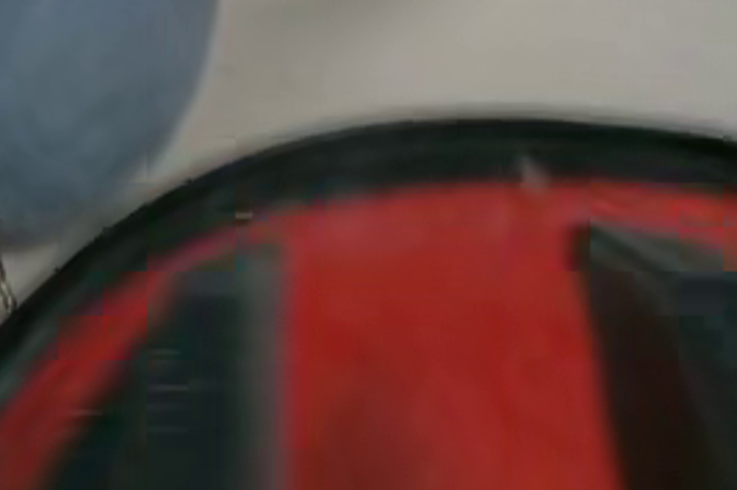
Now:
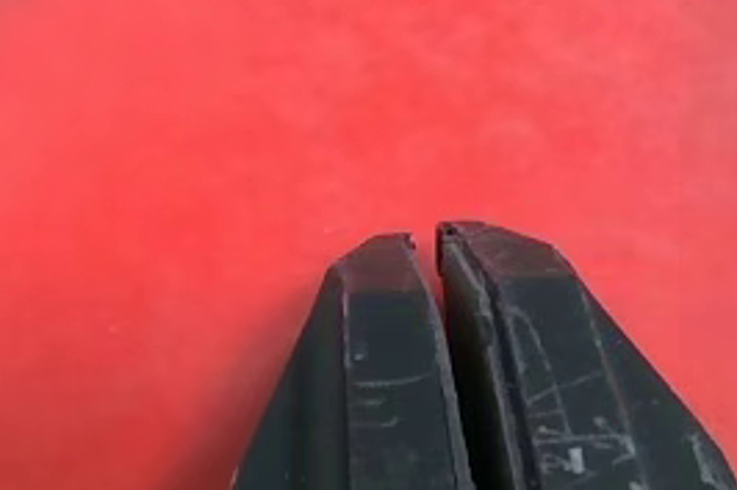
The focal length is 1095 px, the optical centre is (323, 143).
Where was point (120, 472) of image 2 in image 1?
out of view
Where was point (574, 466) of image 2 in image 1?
on the gripper
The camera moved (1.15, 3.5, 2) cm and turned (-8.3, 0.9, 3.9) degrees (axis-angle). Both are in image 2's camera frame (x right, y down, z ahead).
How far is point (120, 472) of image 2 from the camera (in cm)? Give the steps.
Match in image 1: out of view, so can't triangulate
Estimated depth ≈ 9.6 cm
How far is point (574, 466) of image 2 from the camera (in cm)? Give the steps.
Match in image 1: it moves with the camera, so can't triangulate
Estimated depth ≈ 6.4 cm
